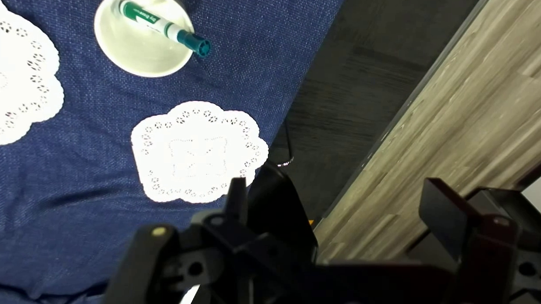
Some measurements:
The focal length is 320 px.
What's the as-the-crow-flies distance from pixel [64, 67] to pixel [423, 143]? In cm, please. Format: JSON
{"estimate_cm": 198.7}
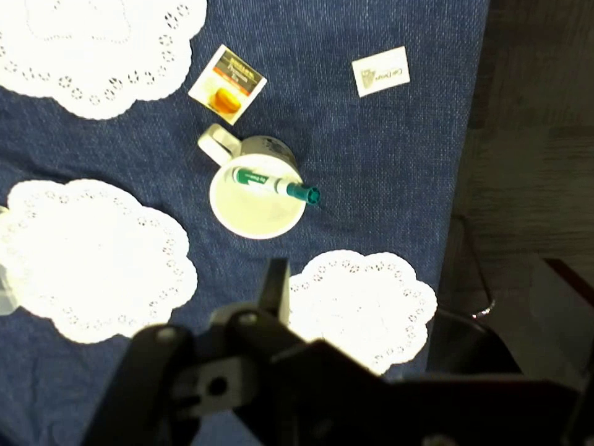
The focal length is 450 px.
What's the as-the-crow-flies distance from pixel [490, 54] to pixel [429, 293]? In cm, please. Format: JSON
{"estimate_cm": 92.4}
